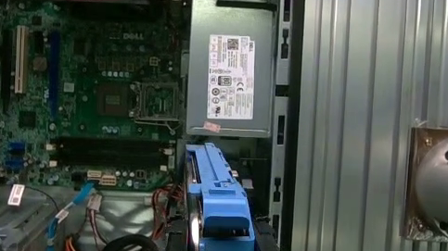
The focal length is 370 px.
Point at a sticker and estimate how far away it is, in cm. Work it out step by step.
Position in the image: (230, 83)
Opposite edges: (230, 117), (232, 35)
Size in pixels = √((232 − 230)² + (117 − 35)²) = 82 px
Physical size ≈ 7.6 cm
Depth = focal length × physical size / size in pixels = 370 × 7.6 / 82 = 34.3 cm
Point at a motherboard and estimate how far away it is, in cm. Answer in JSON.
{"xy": [86, 106], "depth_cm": 47.5}
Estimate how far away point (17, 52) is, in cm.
45.7
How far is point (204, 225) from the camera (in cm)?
13.5
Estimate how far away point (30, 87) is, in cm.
47.2
